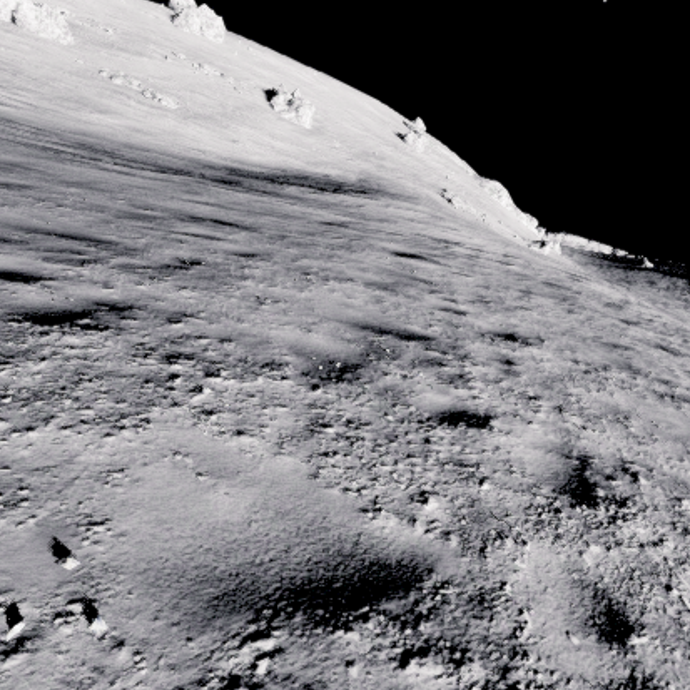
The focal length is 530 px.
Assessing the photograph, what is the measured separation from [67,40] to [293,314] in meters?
53.9

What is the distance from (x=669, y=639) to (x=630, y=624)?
0.20 m

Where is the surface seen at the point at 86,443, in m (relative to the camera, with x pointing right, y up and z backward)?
(-1.29, -0.49, -2.81)

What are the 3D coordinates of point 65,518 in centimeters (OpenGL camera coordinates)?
(-114, -71, -231)

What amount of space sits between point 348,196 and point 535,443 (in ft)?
79.8

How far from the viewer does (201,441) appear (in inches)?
121

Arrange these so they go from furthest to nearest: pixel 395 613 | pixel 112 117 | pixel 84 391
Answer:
pixel 112 117
pixel 84 391
pixel 395 613

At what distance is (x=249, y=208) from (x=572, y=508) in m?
12.1

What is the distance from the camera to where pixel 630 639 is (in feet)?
8.38

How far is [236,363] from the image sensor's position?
13.8 feet

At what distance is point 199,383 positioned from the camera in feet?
12.3

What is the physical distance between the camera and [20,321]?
396 centimetres

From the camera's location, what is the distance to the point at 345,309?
21.5ft

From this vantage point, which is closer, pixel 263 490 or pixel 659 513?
pixel 263 490

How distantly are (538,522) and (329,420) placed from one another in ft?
4.93

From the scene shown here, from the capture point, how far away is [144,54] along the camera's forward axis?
54334 millimetres

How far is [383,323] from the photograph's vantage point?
650cm

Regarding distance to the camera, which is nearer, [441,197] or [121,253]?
[121,253]

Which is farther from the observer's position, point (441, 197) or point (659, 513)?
point (441, 197)

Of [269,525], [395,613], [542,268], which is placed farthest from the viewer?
[542,268]

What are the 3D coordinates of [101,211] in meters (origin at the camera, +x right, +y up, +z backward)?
(-3.81, 2.13, -8.62)

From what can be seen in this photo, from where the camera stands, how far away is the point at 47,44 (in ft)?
146

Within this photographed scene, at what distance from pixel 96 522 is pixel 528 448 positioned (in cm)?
320
